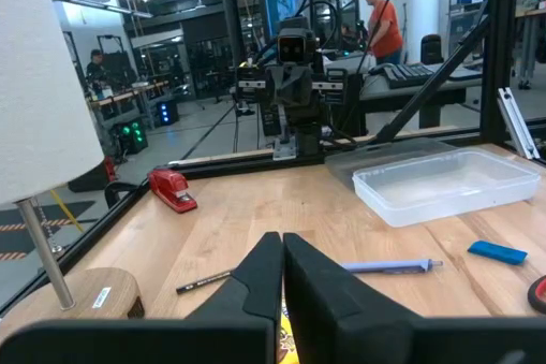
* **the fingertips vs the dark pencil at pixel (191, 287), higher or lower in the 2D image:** higher
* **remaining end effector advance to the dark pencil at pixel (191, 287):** 9.5 inches
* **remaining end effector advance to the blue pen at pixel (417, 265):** 8.5 inches
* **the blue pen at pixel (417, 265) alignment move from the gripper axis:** right 6.5 inches; down 5.6 inches
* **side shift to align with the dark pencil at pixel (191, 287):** left 3.1 inches
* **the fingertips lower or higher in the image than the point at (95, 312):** higher
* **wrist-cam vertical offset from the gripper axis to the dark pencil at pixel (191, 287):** down 7.4 inches
